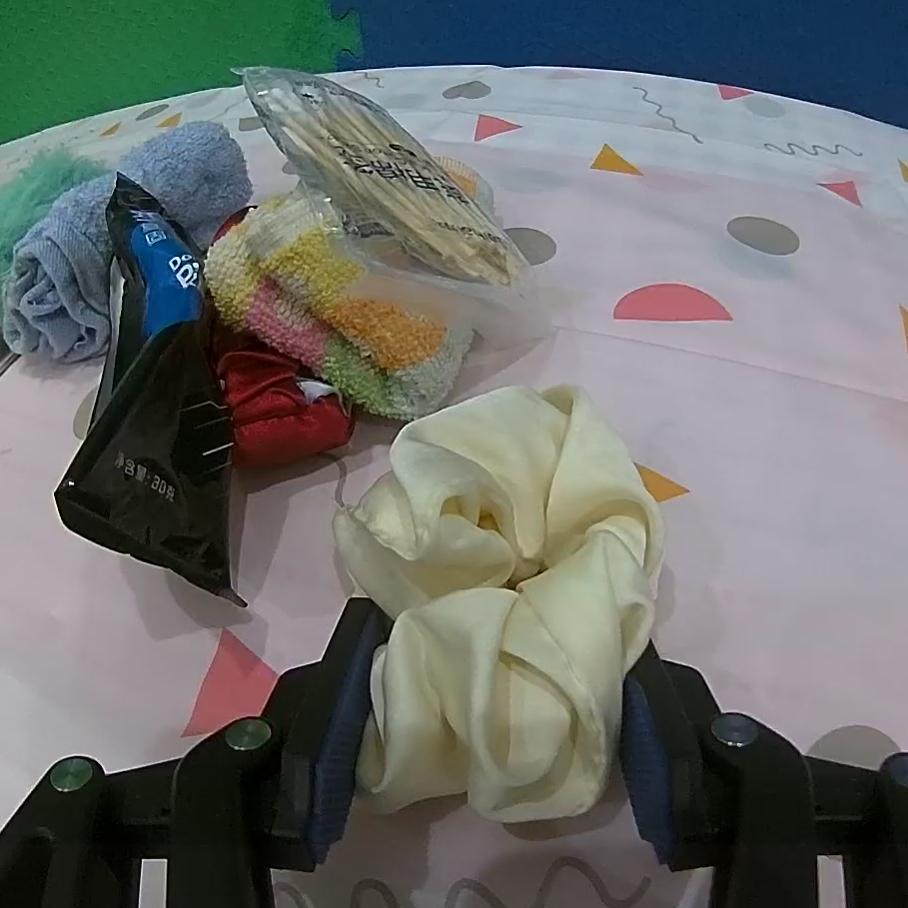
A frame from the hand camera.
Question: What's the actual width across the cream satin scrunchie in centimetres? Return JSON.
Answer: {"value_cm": 4.2}

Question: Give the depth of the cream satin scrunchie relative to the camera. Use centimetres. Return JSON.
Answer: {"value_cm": 10.0}

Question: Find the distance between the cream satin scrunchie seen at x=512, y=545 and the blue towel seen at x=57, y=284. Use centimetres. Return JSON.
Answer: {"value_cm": 17.2}

